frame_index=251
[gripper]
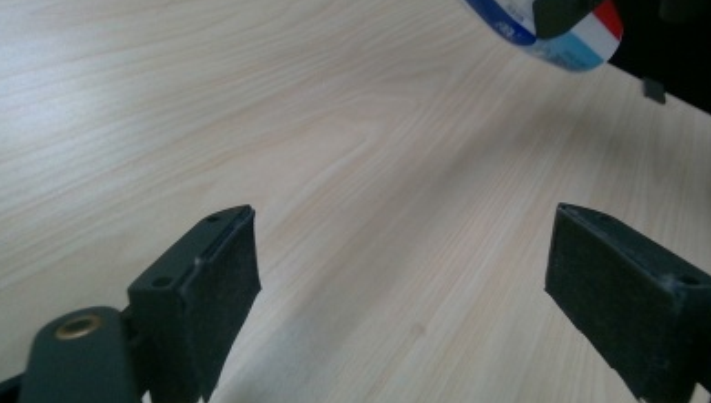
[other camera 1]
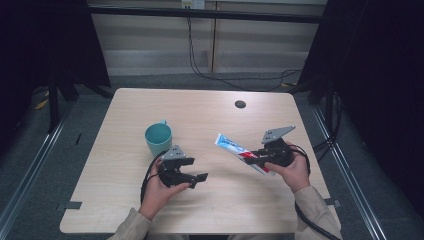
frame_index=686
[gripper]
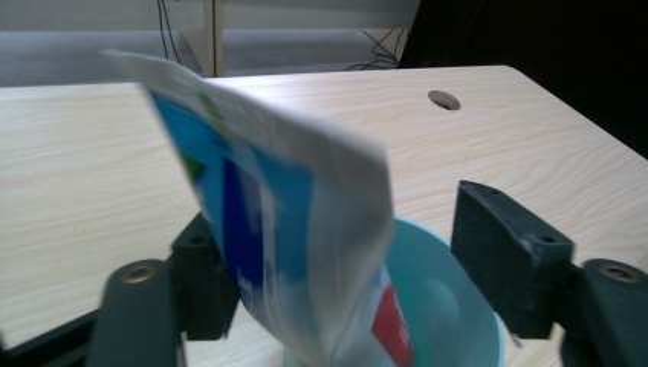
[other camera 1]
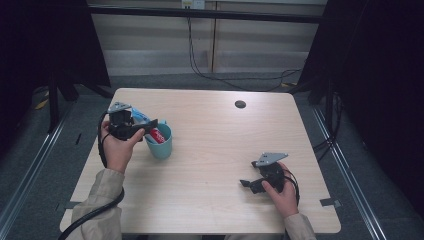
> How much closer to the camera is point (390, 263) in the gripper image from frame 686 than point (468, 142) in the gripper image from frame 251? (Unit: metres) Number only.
0.071
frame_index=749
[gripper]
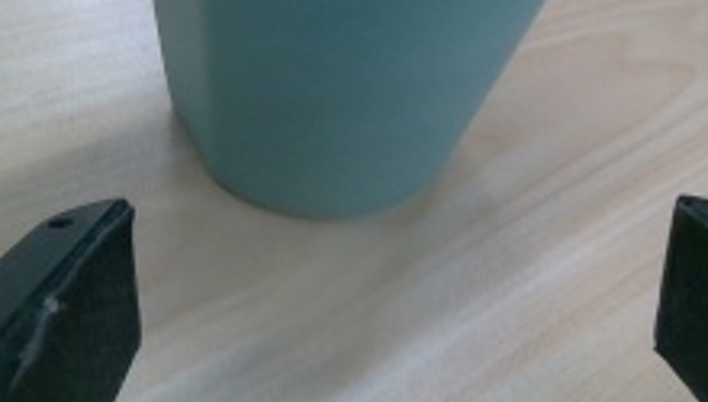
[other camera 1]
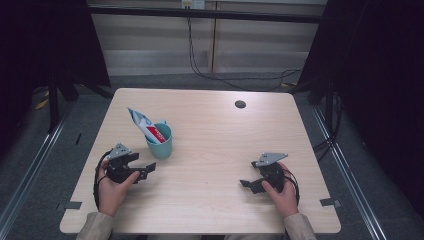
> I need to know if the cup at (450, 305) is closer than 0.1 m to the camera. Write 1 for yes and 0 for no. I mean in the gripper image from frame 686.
0
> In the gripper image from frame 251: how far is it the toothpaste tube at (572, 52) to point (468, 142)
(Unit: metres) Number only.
0.075
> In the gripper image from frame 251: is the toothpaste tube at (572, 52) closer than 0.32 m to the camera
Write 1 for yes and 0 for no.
1
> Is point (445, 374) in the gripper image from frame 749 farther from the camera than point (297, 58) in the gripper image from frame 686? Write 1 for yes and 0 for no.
0
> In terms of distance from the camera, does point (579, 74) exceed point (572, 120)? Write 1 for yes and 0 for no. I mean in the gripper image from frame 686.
1
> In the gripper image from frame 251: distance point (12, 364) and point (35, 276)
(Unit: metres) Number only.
0.030
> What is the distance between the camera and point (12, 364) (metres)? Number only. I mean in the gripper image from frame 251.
0.117
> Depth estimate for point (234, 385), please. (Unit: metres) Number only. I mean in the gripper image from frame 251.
0.128
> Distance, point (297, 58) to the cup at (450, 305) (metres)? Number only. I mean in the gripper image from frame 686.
1.703
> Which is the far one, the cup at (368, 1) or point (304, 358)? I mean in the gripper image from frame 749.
point (304, 358)
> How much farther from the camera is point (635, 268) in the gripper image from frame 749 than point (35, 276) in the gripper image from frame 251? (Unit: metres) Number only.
0.035
